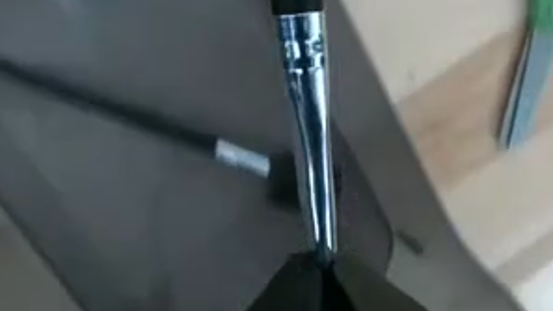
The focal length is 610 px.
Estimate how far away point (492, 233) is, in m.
0.264
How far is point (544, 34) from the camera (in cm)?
23.8
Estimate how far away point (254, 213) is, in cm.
23.6
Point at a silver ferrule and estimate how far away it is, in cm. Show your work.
Pixel: (302, 28)
Edge pixels: (299, 13), (327, 263)
Size in pixels = √((327 − 299)² + (263 − 13)²) = 252 px
Real size ≈ 4.0 cm
Distance = focal length × real size / size in pixels = 610 × 4.0 / 252 = 9.7 cm
